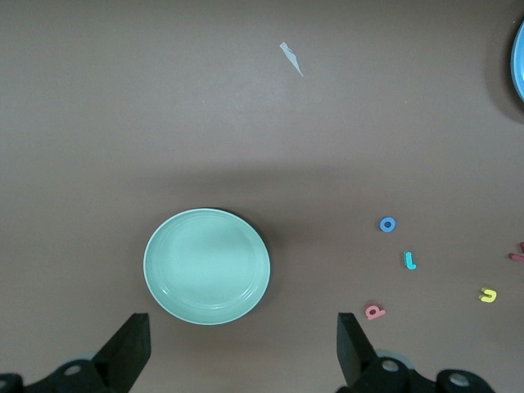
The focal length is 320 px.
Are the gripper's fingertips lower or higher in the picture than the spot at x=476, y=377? higher
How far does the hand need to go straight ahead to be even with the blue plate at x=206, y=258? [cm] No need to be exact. 34 cm
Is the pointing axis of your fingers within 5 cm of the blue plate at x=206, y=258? nope
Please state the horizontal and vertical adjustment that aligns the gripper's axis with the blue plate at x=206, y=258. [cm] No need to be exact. 8 cm left and 6 cm down
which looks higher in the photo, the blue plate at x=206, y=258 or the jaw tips the blue plate at x=206, y=258
